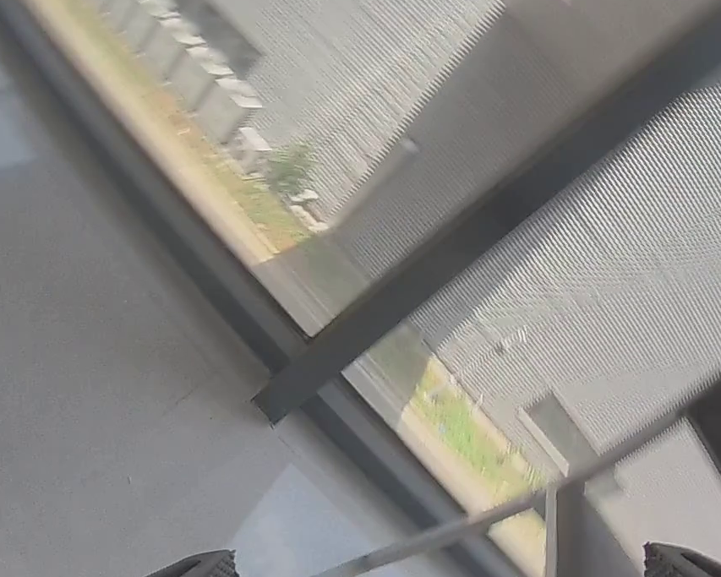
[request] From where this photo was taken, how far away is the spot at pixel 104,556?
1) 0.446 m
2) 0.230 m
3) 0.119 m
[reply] 1) 0.446 m
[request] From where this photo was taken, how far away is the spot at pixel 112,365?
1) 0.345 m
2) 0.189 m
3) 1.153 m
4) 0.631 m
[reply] 4) 0.631 m
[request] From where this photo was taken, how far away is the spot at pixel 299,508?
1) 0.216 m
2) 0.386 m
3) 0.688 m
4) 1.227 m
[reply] 3) 0.688 m
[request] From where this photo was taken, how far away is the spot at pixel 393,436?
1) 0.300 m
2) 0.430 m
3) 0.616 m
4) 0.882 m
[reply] 4) 0.882 m
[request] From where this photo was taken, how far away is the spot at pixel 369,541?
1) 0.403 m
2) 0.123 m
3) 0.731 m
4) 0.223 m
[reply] 3) 0.731 m
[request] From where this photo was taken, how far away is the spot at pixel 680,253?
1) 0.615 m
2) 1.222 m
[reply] 1) 0.615 m
